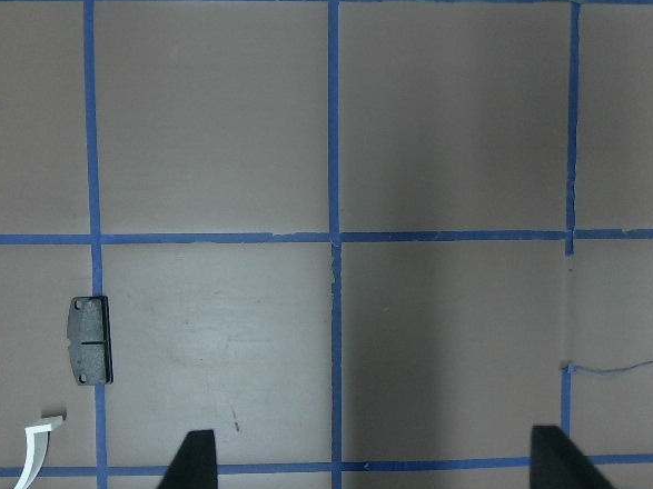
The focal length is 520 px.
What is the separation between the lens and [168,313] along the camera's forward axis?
1.719ft

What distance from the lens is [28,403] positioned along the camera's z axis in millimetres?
523

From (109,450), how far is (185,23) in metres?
0.438

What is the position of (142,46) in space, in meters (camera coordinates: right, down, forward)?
(-0.181, -0.196, 0.514)

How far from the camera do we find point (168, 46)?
515mm

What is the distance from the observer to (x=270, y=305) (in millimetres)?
526

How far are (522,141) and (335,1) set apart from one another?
23.5cm

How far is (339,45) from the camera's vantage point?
519 mm

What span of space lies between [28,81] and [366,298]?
0.399 meters

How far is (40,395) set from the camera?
1.717ft

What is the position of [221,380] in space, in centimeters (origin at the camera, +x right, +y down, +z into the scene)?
(-10.7, 14.0, 52.7)

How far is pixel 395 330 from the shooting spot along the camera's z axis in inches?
20.86

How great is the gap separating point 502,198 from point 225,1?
0.340 metres

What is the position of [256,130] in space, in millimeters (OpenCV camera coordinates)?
(-70, -114, 520)

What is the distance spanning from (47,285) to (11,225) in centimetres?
6.9

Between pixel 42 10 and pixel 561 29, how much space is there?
51.6cm

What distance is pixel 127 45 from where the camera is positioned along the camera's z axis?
514 mm

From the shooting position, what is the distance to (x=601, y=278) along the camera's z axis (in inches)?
20.98
